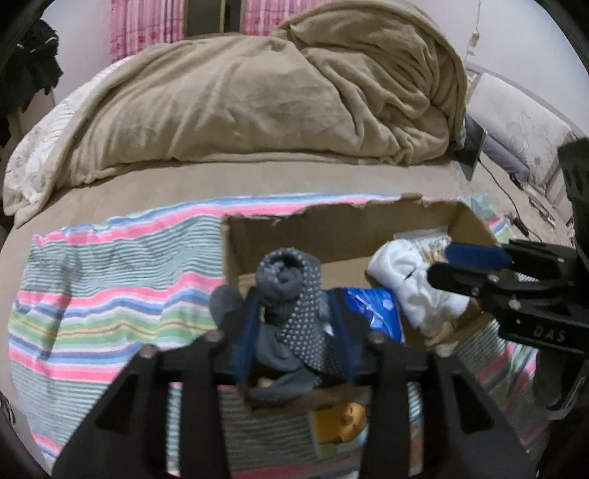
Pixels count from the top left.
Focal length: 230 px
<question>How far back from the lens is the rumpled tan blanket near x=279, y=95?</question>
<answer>32.2 cm.</answer>
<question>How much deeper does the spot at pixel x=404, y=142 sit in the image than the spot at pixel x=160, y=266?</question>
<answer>20.0 cm.</answer>
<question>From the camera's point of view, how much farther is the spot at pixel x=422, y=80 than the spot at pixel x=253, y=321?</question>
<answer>24.9 cm.</answer>
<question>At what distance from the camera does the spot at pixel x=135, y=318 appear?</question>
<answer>15.2 cm.</answer>
